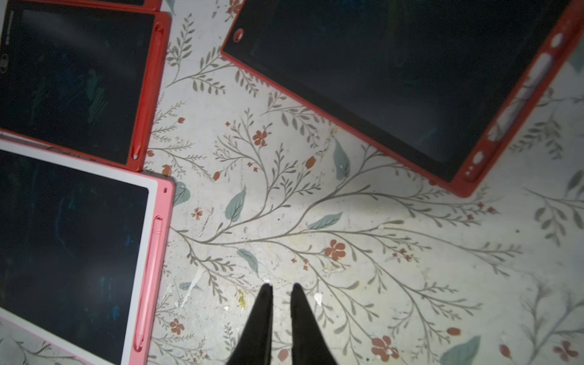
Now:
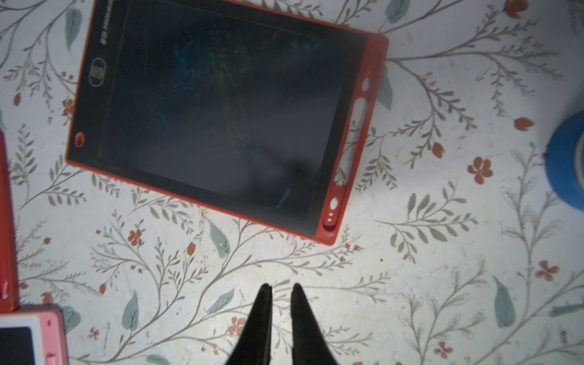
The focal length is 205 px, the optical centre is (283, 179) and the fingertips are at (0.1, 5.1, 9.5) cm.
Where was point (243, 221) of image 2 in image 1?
[372, 149]
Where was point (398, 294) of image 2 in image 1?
[527, 274]
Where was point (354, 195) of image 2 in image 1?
[506, 154]
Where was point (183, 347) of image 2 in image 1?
[275, 252]
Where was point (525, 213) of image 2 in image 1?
out of view
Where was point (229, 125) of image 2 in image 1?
[389, 51]
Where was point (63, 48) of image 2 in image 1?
out of view
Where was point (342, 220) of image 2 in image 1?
[484, 177]
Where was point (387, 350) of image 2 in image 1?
[495, 328]
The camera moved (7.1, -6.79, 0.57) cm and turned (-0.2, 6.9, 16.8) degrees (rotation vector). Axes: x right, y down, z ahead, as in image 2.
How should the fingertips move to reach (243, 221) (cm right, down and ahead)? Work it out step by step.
Match in image 1: (372, 149)
Lens distortion: small
With the camera's turn undone = (372, 149) rotated by (0.2, -6.9, -16.8) degrees = (333, 130)
Disparity in y = 130 - 221 = -91 px
Pixels from centre = 130 - 179 = -49 px
Depth = (focal length * move down - pixels from centre * move ahead) / disparity = (205 * (-6.79) - (-49) * 0.57) / (-91) = (-1391.95 - (-27.93)) / (-91) = -1364.02 / (-91) = 15.0 cm
Right of the camera ~ -2.9 cm
Down from the camera ~ 2.9 cm
Offset = (right, down, depth) - fingertips = (-2.9, 2.9, 15.0) - (0.1, 5.1, 9.5) = (-3.0, -2.2, 5.5) cm
Is that point where the fingertips would close? no
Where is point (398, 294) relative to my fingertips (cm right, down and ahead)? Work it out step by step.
Match in image 1: (527, 274)
Lens distortion: small
With the camera's turn undone = (527, 274) rotated by (0.2, -6.9, -16.8) degrees = (488, 200)
Disparity in y = 200 - 294 = -94 px
Pixels from centre = 200 - 179 = 21 px
Depth = (focal length * move down - pixels from centre * move ahead) / disparity = (205 * (-6.79) - 21 * 0.57) / (-94) = (-1391.95 - 11.97) / (-94) = -1403.92 / (-94) = 14.9 cm
Right of the camera ~ 8.4 cm
Down from the camera ~ 7.9 cm
Offset = (right, down, depth) - fingertips = (8.4, 7.9, 14.9) - (0.1, 5.1, 9.5) = (8.3, 2.8, 5.4) cm
Is that point where the fingertips would close? no
